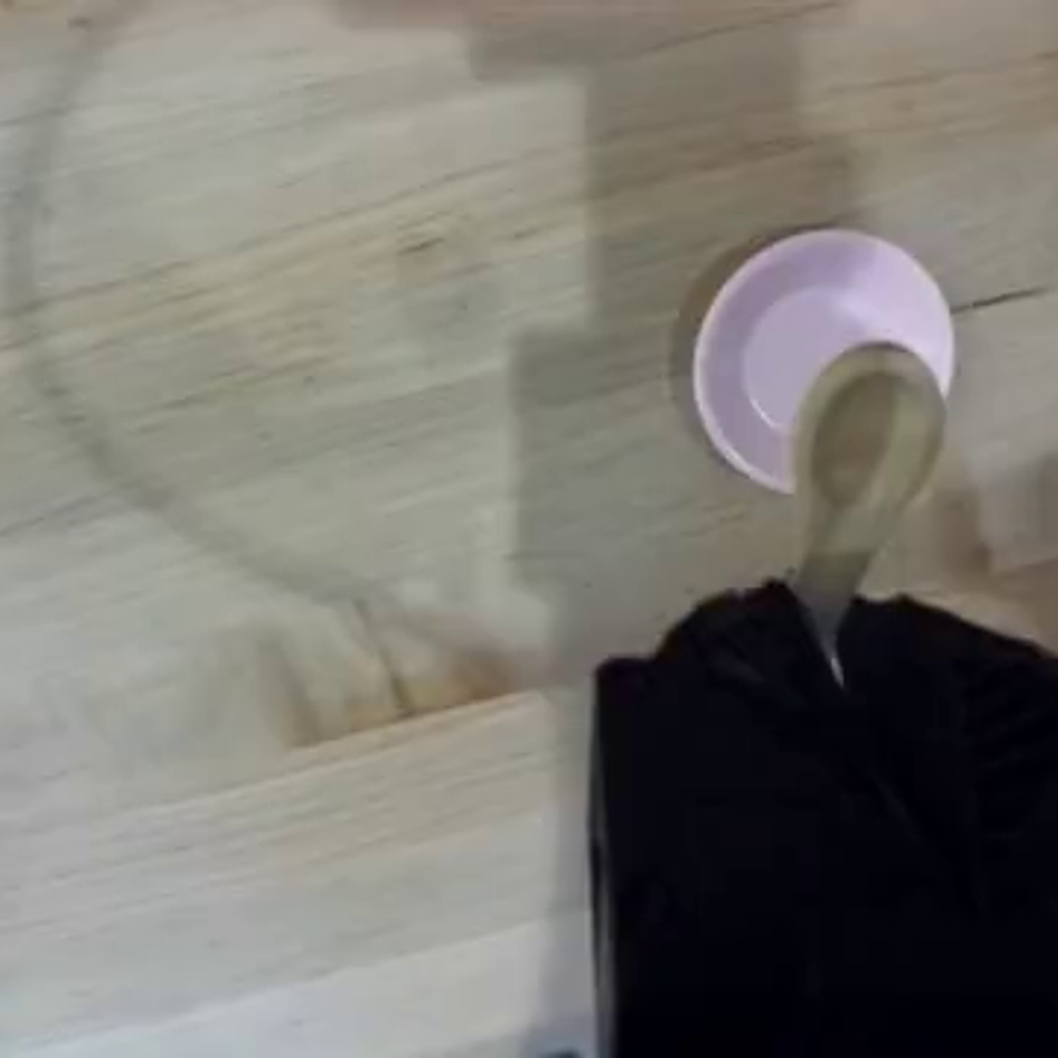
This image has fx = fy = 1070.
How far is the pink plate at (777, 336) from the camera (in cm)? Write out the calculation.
Physical span ≈ 7.7 cm
Edge pixels: (701, 417), (924, 274)
Span in the image = √((924 - 701)² + (417 - 274)²) = 265 px
Distance from the camera = focal length × physical span / span in the image = 1070 × 7.7 / 265 = 31.1 cm
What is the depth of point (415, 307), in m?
0.315
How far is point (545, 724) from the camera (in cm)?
36.1
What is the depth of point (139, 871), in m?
0.364
